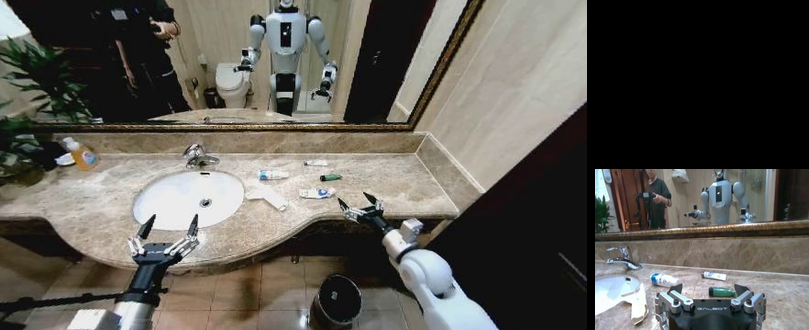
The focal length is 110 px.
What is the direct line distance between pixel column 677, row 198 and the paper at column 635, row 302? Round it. 223cm
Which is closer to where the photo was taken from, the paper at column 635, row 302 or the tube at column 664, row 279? the paper
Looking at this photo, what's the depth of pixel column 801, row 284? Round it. 40cm
